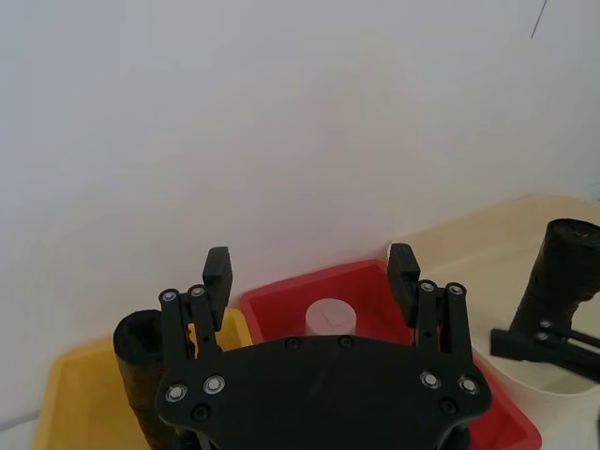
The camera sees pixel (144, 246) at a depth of 349 mm.
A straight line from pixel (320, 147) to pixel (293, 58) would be 89 mm long.
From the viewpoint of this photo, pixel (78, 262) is 332 mm away.
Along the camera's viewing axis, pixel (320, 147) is 373 mm out.
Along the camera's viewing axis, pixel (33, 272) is 320 mm out.
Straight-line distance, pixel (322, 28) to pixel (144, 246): 254 mm.
